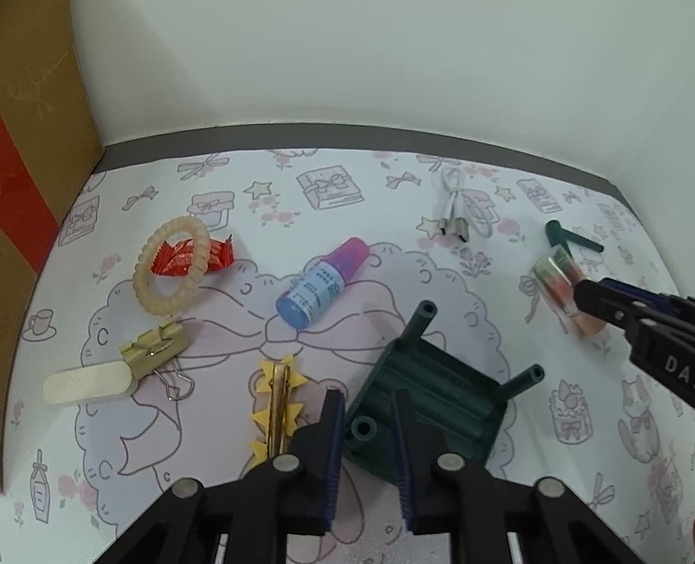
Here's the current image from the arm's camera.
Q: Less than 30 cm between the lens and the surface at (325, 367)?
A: yes
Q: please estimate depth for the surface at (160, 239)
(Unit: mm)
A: 164
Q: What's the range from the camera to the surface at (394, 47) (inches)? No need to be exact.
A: 9
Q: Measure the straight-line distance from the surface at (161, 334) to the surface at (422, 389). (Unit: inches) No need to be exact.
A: 5
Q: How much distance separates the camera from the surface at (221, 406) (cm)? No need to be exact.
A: 13
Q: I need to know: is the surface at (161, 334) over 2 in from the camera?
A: yes
